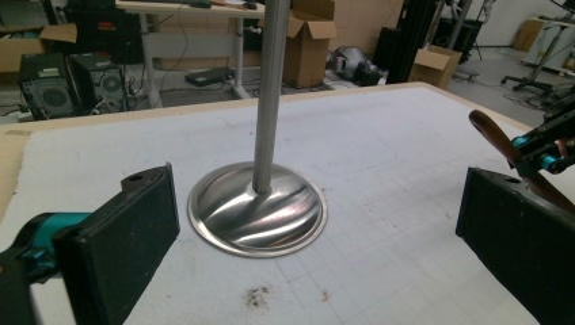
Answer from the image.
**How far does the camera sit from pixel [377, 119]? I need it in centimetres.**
54.3 cm

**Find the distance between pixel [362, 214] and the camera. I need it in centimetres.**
32.6 cm

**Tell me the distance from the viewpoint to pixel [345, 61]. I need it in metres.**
2.614 m

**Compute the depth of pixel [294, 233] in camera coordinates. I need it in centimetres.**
28.7 cm

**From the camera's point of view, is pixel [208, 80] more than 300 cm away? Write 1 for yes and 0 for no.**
0

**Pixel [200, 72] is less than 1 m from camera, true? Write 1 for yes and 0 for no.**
0

